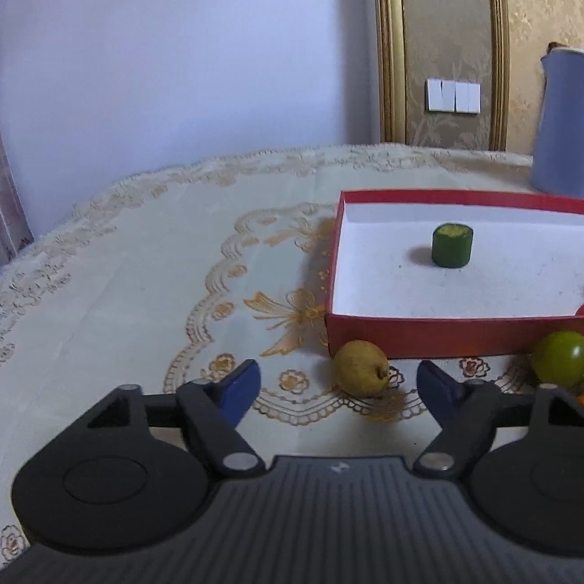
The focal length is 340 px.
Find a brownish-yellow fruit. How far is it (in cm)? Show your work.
Position in the image: (360, 361)
Edges: (361, 340), (361, 397)
Span in pixels = 397 − 340 = 57 px
Real span ≈ 3.0 cm
Depth = focal length × real span ÷ span in pixels = 340 × 3.0 ÷ 57 = 17.9 cm
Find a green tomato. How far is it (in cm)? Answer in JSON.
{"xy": [559, 357], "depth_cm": 14.9}
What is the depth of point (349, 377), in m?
0.16
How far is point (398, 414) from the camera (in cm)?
16.2
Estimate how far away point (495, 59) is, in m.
0.74
